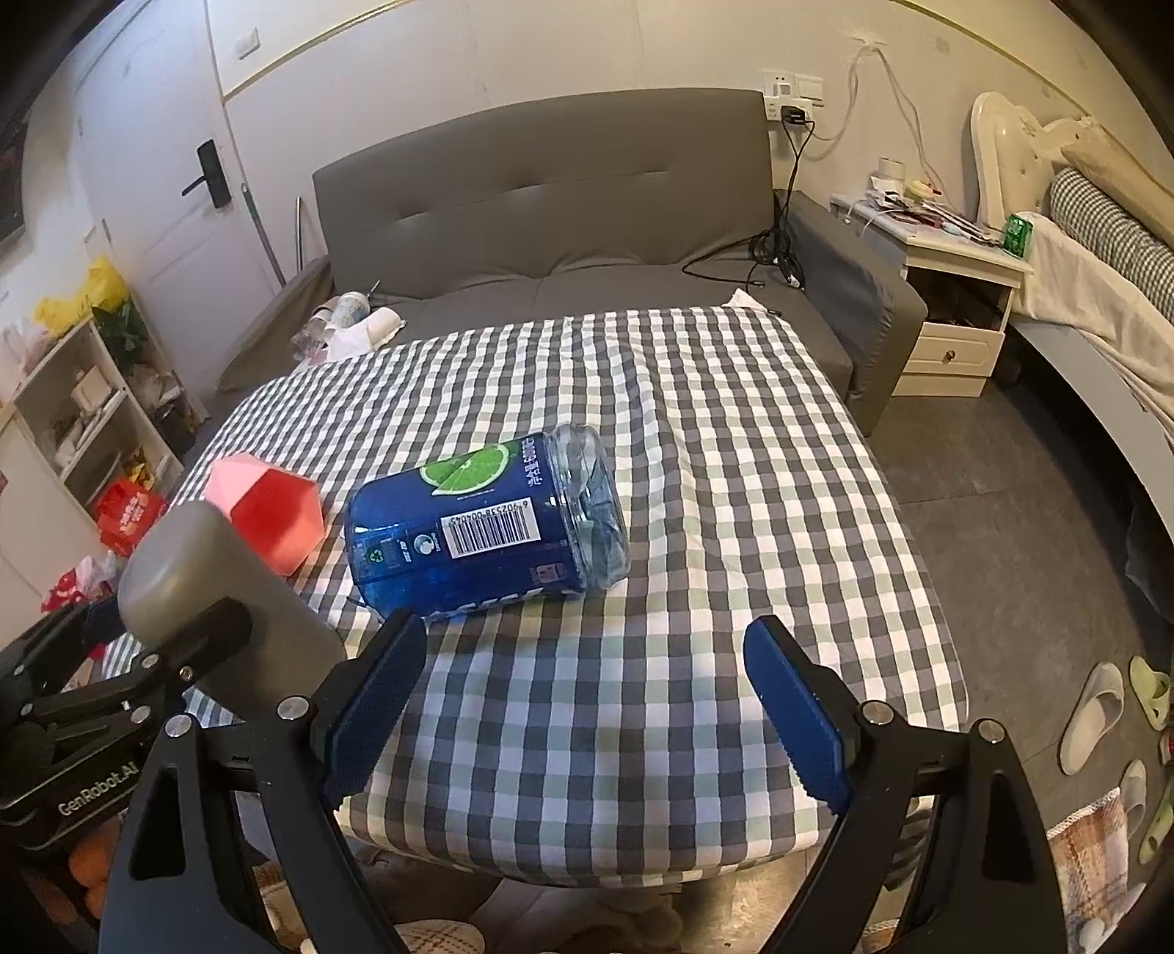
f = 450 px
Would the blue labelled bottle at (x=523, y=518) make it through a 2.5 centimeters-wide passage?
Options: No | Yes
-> No
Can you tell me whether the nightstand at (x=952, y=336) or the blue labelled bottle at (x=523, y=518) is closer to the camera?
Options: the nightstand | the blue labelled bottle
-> the blue labelled bottle
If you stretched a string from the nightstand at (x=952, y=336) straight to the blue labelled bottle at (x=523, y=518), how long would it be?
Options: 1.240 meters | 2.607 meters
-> 1.240 meters
